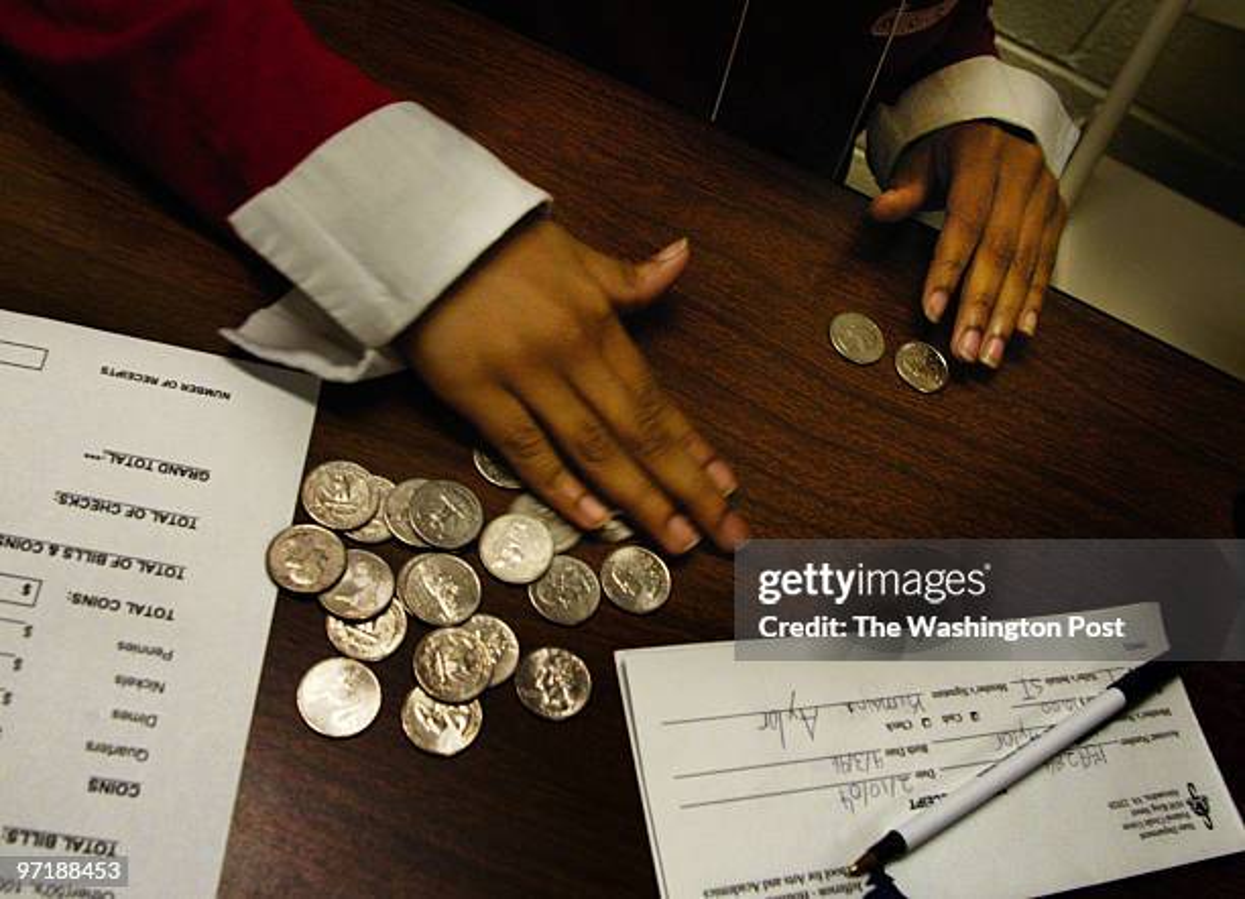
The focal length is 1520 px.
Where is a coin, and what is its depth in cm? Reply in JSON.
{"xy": [338, 696], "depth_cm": 44.1}
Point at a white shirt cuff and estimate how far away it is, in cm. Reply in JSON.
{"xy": [373, 236], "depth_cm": 47.2}
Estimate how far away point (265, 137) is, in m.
0.478
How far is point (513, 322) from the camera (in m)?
0.486
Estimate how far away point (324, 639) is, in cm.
44.9
